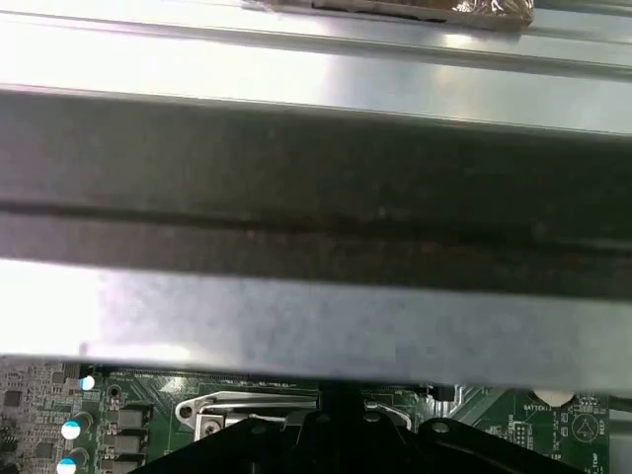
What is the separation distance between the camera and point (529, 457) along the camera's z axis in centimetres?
9.1

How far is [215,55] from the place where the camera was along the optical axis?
21.0cm

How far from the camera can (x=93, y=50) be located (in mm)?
208

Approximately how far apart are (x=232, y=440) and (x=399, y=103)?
0.597 feet

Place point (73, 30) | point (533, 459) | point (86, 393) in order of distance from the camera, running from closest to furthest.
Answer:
point (533, 459), point (86, 393), point (73, 30)

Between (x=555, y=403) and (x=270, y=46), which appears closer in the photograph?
(x=555, y=403)

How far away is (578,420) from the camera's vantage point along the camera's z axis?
0.576ft

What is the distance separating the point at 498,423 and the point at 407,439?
0.321ft

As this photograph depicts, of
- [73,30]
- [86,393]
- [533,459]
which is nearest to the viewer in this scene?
[533,459]

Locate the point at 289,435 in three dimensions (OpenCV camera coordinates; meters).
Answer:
(-0.006, 0.052, 0.104)

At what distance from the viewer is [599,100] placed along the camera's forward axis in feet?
0.71

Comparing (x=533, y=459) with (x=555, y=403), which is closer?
(x=533, y=459)

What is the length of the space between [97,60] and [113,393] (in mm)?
170

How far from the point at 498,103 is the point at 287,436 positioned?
200mm

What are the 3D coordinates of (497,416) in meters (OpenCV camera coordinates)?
(0.082, 0.078, 0.174)

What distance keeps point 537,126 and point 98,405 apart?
0.26 meters

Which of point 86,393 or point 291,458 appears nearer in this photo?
point 291,458

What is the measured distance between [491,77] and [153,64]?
0.604 feet

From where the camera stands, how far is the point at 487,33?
0.21 metres

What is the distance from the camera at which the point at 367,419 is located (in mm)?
113

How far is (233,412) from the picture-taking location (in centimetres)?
16.6

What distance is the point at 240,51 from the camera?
21.0 cm

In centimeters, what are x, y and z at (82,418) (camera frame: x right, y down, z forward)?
(-9.8, 7.5, 16.4)
